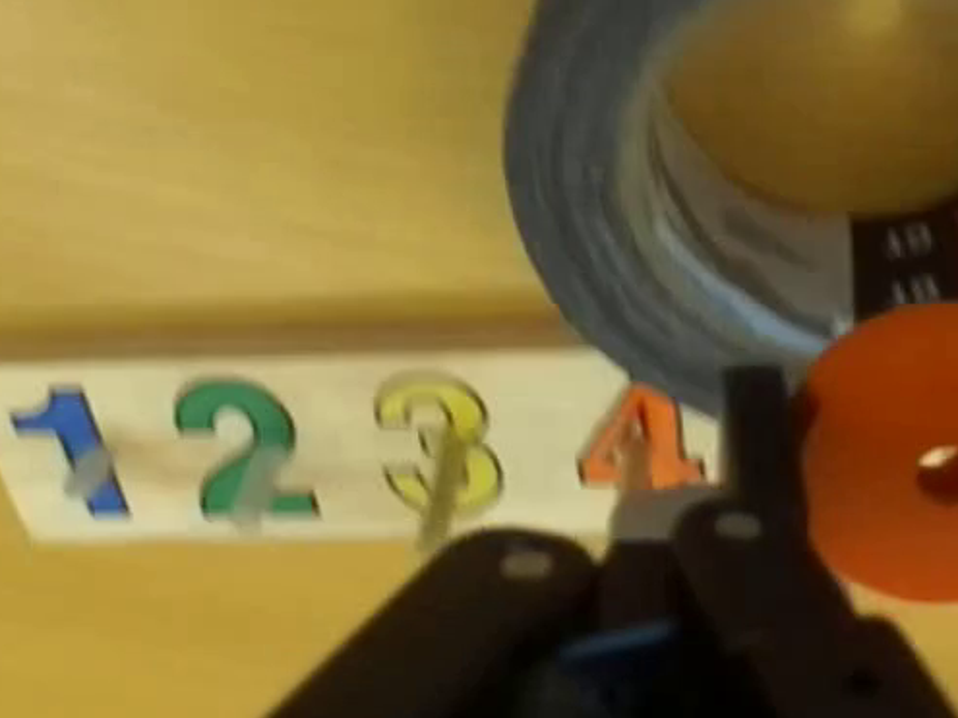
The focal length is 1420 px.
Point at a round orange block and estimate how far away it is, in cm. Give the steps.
Pixel: (945, 395)
Endpoints: (945, 304), (954, 600)
Apparent size = √((954 - 945)² + (600 - 304)²) = 296 px
Real size ≈ 3.5 cm
Distance = focal length · real size / apparent size = 1420 · 3.5 / 296 = 16.8 cm
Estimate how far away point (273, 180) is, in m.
0.293
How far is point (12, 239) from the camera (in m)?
0.305
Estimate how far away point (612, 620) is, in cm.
11.9
